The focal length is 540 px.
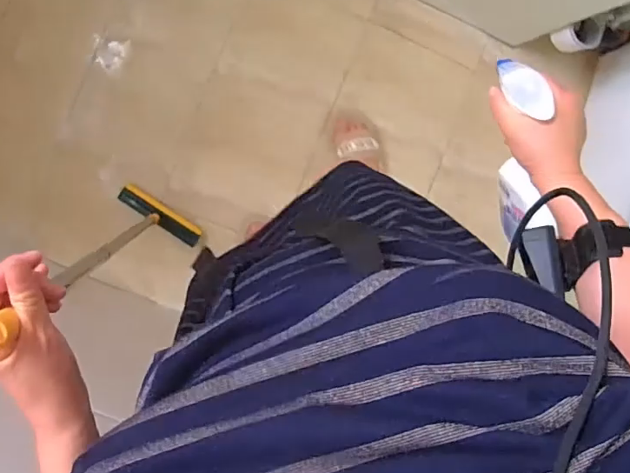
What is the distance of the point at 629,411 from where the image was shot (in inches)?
7.13

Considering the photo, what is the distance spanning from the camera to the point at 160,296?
123.3 centimetres

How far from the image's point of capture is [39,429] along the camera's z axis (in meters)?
0.317

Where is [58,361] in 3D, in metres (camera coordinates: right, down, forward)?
(-0.167, 0.079, 0.312)

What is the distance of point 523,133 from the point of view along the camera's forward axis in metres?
0.438

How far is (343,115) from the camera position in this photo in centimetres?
126.2

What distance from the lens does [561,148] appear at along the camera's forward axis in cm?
43.4

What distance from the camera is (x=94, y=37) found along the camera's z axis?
3.880ft

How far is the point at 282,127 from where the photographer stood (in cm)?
125.4

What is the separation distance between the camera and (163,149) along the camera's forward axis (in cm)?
122.7
